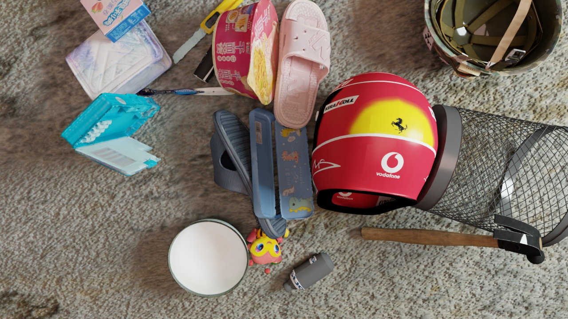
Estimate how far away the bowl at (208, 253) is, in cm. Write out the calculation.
Edge pixels: (167, 257), (248, 257)
Actual size ≈ 15.9 cm
Size in the image = 248 - 167 = 81 px
Focal length ≈ 410 px
Distance from the camera = focal length · actual size / size in the image = 410 · 15.9 / 81 = 80.5 cm
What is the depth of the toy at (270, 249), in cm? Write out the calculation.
Edge pixels: (247, 237), (286, 237)
Actual size ≈ 7.9 cm
Size in the image = 286 - 247 = 39 px
Distance from the camera = focal length · actual size / size in the image = 410 · 7.9 / 39 = 83.1 cm
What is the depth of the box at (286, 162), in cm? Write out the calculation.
Edge pixels: (265, 109), (272, 218)
Actual size ≈ 20.3 cm
Size in the image = √((272 - 265)² + (218 - 109)²) = 109 px
Distance from the camera = focal length · actual size / size in the image = 410 · 20.3 / 109 = 76.4 cm
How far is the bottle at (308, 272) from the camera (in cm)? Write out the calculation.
Edge pixels: (284, 289), (330, 258)
Actual size ≈ 11.2 cm
Size in the image = √((330 - 284)² + (289 - 258)²) = 55 px
Distance from the camera = focal length · actual size / size in the image = 410 · 11.2 / 55 = 83.5 cm
